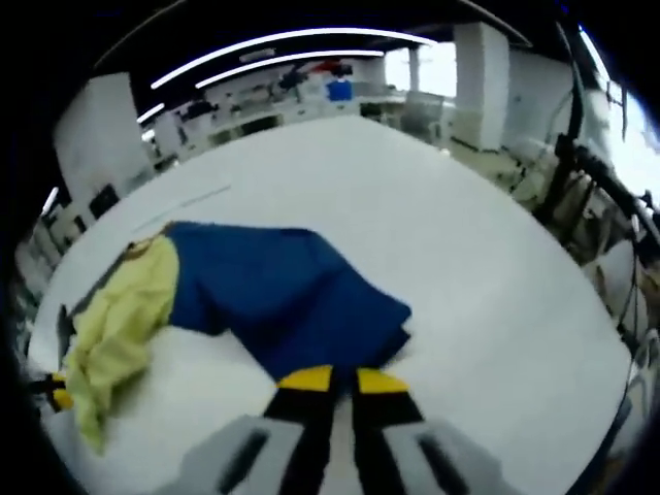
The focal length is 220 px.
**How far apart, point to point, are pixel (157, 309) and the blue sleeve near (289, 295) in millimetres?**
145 millimetres.

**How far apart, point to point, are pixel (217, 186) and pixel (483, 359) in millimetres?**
490 millimetres.

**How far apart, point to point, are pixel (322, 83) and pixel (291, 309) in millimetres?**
2432 millimetres.

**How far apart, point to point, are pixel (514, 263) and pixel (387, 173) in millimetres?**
223 millimetres.

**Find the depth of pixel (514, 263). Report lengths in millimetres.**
163 millimetres.

